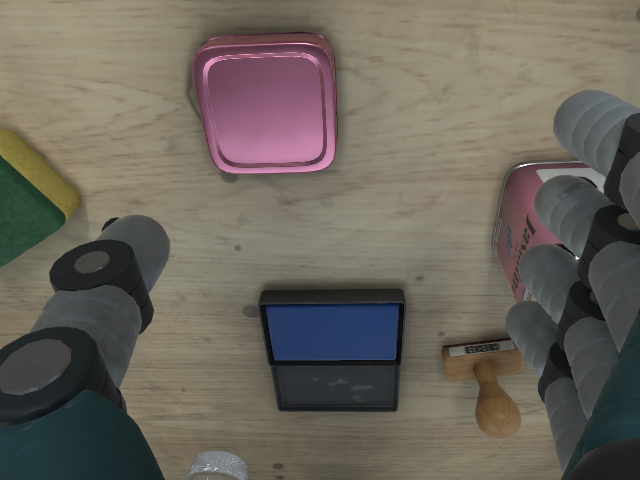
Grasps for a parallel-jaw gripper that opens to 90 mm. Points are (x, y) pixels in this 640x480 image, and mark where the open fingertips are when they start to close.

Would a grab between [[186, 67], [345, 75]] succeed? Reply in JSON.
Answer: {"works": true}

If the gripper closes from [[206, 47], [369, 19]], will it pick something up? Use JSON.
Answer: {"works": false, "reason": "finger_hits_object"}

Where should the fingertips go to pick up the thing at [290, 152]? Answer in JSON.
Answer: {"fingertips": [[194, 106], [347, 103]]}

